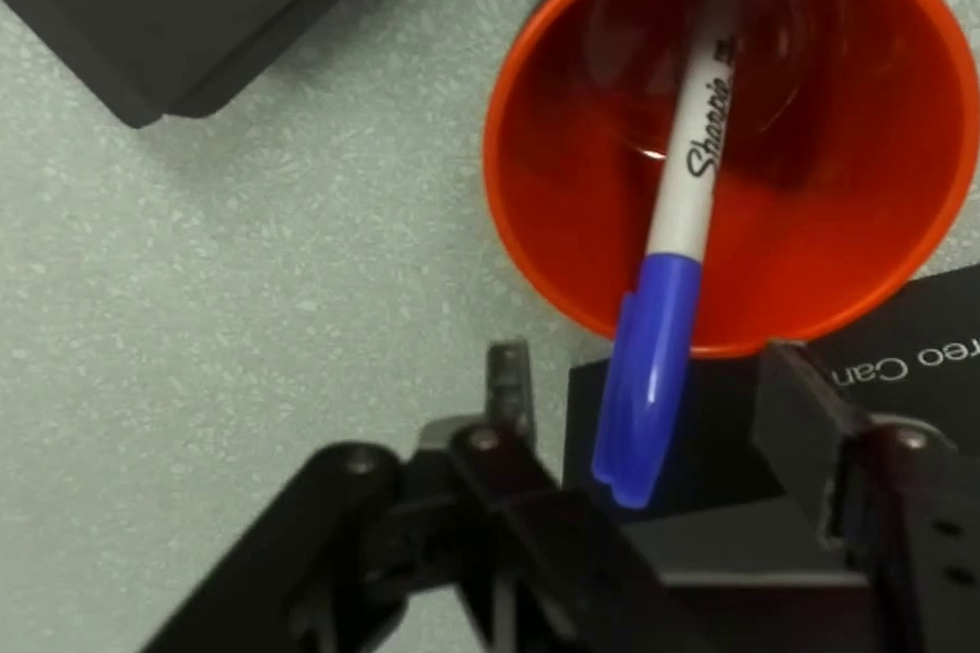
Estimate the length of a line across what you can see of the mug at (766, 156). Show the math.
Physical span: about 8.3 cm
Opposite edges: (533, 11), (927, 257)
Apparent span = sqrt((927 - 533)^2 + (257 - 11)^2) = 464 px
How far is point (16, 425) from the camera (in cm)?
35.1
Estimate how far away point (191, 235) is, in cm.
28.3
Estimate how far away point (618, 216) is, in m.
0.203
